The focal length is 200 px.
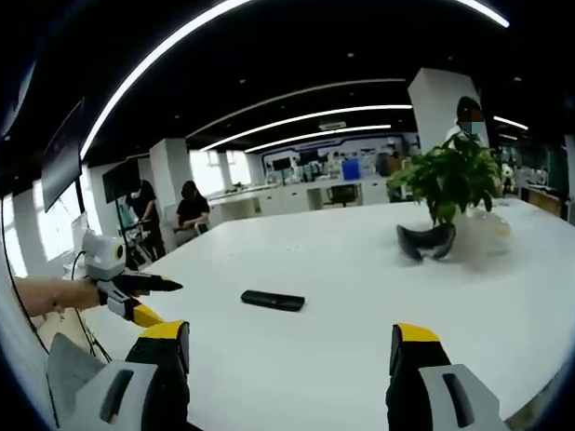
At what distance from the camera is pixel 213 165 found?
488.6 cm

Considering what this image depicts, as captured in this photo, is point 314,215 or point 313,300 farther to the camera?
point 314,215

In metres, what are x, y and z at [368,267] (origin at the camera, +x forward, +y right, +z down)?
(0.449, 0.205, 0.128)

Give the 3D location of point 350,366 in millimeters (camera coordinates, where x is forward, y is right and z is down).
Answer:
(202, 88, 207)

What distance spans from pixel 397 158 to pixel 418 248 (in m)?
2.77

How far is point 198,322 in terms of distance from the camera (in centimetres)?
34.9

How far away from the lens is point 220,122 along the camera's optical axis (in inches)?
146.84

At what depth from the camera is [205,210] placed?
91.87 inches

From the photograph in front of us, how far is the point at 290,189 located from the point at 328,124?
10.322ft

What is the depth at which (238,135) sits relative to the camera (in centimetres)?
455.5

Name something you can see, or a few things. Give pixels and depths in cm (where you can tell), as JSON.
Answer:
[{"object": "seated person", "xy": [191, 210], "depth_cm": 219.6}, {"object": "plant", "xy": [447, 178], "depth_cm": 34.8}, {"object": "ceiling", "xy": [296, 47]}]

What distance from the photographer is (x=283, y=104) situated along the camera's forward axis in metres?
3.63

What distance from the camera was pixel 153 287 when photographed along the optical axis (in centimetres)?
27.7

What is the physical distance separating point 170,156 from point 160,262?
3342mm

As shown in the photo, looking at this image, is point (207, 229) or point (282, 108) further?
point (282, 108)

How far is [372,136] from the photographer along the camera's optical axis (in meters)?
4.83

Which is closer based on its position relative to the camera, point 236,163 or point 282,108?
point 282,108

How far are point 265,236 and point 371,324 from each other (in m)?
0.65
